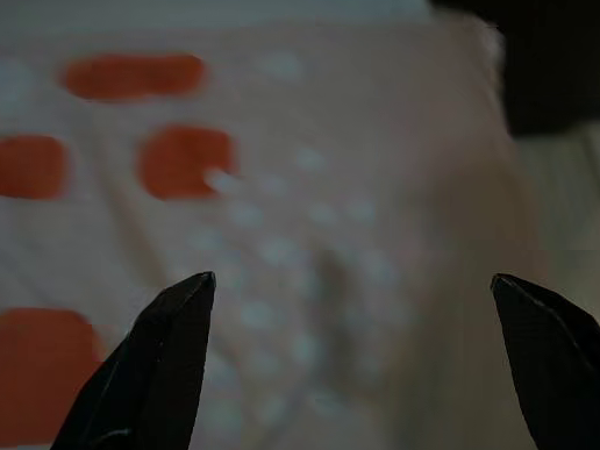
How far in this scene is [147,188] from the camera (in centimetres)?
22.9

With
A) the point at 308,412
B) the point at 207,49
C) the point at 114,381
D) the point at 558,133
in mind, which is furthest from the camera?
the point at 558,133

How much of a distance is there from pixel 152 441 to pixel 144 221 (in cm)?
16.1

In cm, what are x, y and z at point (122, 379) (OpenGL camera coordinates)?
(-2.8, -2.4, -7.5)

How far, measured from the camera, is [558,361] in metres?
0.08

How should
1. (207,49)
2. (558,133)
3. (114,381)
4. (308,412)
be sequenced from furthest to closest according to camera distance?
(558,133) > (207,49) > (308,412) > (114,381)

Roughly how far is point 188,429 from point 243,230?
136mm

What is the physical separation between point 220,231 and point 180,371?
0.14 metres

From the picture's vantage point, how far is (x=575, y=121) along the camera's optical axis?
2.513 ft

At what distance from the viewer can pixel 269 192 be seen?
231mm

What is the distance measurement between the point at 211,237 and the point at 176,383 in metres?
0.14

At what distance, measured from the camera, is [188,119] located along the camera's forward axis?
248 millimetres

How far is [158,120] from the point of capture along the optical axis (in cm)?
24.7

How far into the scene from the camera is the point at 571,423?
0.259 ft

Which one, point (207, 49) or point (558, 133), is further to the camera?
point (558, 133)

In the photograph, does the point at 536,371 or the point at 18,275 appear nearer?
the point at 536,371

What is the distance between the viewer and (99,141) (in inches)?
9.40

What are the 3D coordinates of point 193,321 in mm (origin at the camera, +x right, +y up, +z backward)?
(-22, -20, -98)

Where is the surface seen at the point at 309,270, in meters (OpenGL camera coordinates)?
(0.005, -0.020, -0.213)

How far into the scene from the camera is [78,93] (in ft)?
0.83

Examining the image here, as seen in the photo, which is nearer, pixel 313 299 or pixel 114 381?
pixel 114 381

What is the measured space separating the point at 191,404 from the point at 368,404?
4.38 inches
